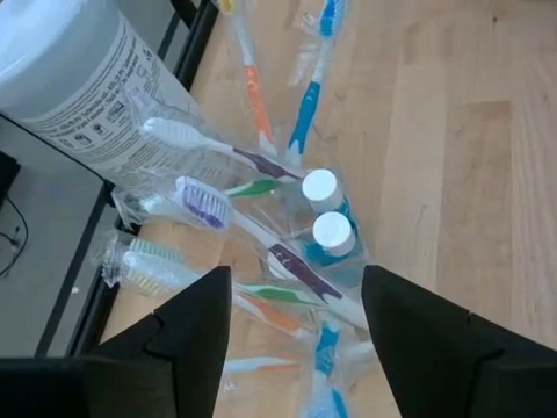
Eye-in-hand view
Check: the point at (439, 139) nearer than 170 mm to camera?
no
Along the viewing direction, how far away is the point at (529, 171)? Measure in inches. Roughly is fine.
About 11 in.
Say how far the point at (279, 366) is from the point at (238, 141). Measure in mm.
Around 233 mm.
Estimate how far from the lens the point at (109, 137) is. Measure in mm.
Maybe 259 mm.
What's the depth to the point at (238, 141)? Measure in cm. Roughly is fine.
The camera is 41 cm from the point at (238, 141).
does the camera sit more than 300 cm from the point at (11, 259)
no
